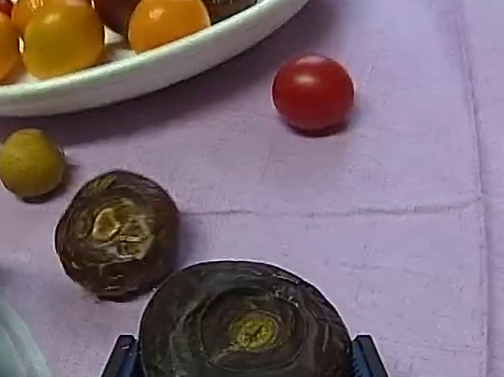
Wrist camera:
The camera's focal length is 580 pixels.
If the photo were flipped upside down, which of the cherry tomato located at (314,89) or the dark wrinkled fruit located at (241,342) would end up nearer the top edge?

the dark wrinkled fruit

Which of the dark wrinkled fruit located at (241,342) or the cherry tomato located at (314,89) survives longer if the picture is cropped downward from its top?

the dark wrinkled fruit

